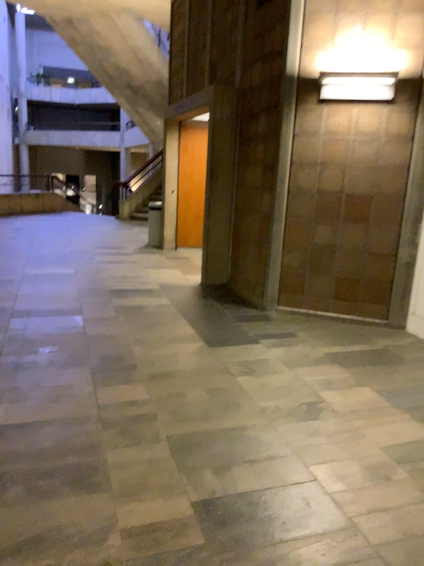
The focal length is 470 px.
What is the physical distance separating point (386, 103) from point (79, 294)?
3475 mm

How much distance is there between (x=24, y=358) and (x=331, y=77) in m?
3.43

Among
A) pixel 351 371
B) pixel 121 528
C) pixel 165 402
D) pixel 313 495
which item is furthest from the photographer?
pixel 351 371

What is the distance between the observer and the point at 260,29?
4598 mm

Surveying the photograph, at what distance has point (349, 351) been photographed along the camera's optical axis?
3797mm

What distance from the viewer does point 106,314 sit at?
14.4 ft

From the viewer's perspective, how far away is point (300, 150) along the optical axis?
14.3 feet

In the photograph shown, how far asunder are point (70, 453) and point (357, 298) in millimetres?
3115

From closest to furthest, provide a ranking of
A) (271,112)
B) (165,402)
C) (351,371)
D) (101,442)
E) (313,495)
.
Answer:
(313,495), (101,442), (165,402), (351,371), (271,112)

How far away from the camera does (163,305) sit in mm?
4762

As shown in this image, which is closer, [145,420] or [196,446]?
[196,446]

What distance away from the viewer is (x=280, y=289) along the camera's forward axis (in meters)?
4.68

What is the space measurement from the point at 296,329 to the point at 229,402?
1.58 meters

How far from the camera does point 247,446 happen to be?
7.85 feet

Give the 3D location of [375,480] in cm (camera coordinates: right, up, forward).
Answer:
(76, -94, 218)

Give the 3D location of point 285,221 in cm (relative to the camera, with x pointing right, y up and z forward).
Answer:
(71, 54, 452)

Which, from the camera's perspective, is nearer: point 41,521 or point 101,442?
point 41,521

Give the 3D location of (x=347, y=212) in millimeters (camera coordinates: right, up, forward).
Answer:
(1255, 596, 4348)

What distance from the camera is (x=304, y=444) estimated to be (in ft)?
8.00

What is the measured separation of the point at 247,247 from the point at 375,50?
2.15m

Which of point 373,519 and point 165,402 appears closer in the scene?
point 373,519

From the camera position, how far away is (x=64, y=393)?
9.31 ft

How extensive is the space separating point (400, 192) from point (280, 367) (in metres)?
1.98
